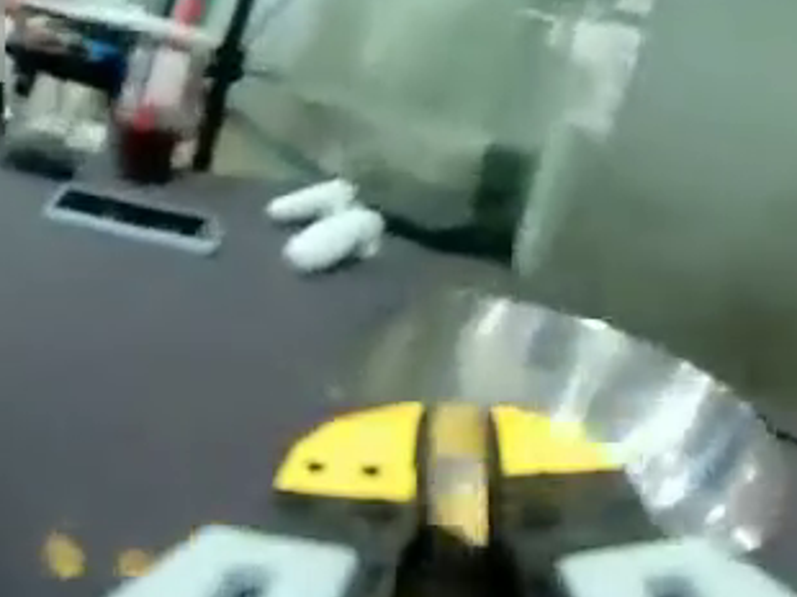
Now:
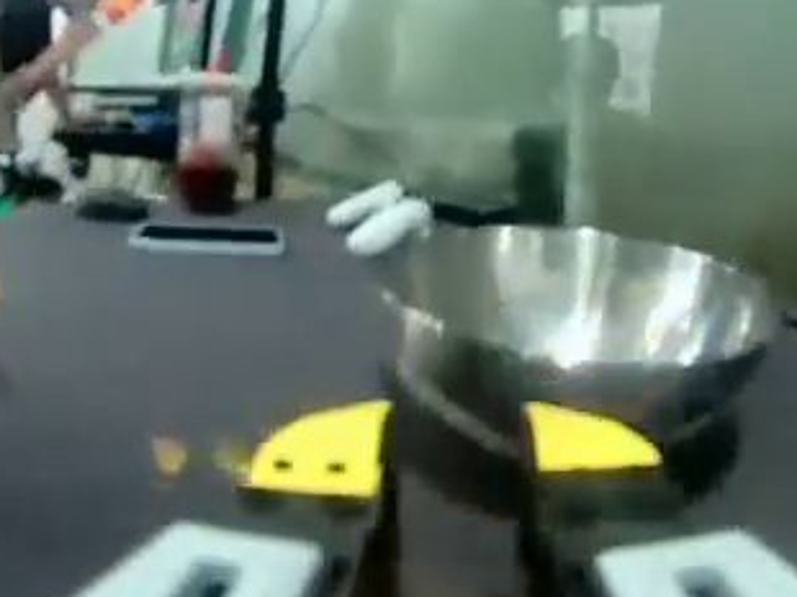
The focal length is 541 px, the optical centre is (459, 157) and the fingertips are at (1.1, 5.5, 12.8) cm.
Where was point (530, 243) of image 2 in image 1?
[520, 329]
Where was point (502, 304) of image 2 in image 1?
[466, 389]
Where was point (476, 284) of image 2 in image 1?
[452, 369]
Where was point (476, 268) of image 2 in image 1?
[455, 352]
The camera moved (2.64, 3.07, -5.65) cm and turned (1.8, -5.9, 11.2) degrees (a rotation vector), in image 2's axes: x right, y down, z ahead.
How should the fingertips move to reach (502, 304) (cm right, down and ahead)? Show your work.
Match in image 1: (466, 389)
Lens distortion: too large to triangulate
Depth by eye ≈ 31.6 cm
Right of the camera ≈ 2.6 cm
Down from the camera ≈ 8.9 cm
Offset = (right, down, depth) - fingertips = (2.6, 8.9, 31.6) - (1.1, 5.5, 12.8) = (1.5, 3.4, 18.8) cm
Between the fingers? no
